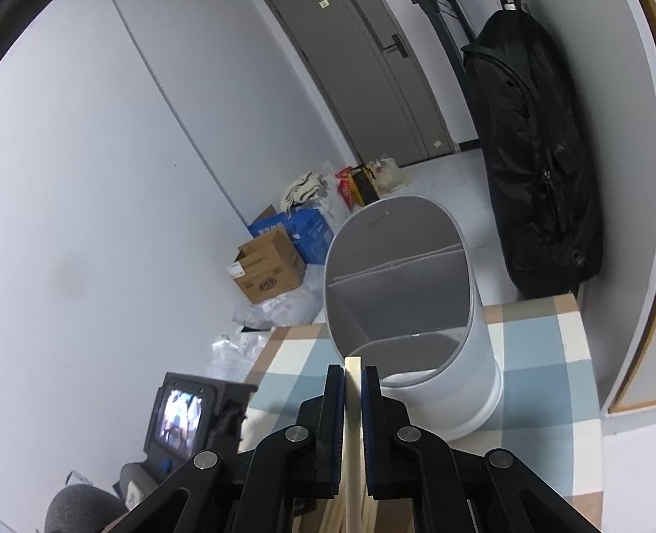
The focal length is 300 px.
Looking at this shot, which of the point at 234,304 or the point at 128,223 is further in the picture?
the point at 234,304

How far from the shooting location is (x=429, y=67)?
1.738 m

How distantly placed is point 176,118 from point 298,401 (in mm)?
1377

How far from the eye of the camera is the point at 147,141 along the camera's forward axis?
101.3 cm

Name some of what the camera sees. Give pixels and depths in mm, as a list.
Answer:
- white utensil holder [447, 378]: 156 mm
- black bag [533, 156]: 265 mm
- grey door [370, 60]: 1870 mm

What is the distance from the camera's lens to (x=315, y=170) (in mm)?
2042

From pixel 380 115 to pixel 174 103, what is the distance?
1587 mm

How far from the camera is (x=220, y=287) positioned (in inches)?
48.20

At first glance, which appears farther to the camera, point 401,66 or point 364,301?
point 401,66

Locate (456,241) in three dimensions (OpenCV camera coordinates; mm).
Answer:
(81, -17, 176)

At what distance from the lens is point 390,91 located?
1983 mm

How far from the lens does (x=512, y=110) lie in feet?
0.824

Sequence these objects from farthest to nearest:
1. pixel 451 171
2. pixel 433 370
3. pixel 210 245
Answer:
pixel 451 171 > pixel 210 245 > pixel 433 370

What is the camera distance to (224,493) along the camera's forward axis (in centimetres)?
5.6

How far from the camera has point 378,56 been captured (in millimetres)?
1826

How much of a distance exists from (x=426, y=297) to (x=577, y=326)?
6.95 inches

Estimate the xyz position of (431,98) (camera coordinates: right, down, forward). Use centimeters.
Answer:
(74.7, -129.9, 190.0)

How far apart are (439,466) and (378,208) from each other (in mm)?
188
